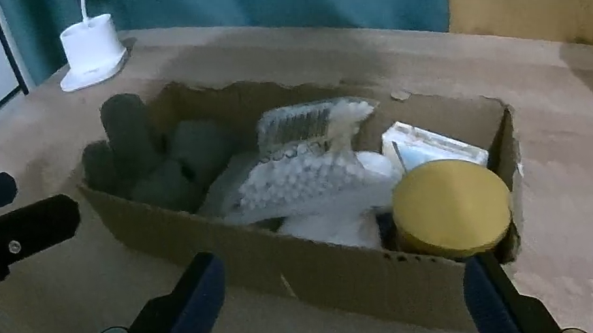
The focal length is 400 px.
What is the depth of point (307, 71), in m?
0.444
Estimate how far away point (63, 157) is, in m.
0.364
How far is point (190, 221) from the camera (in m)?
0.188
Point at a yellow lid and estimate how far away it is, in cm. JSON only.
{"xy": [448, 206], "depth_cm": 17.8}
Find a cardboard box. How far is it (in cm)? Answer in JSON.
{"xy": [390, 286], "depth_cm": 17.5}
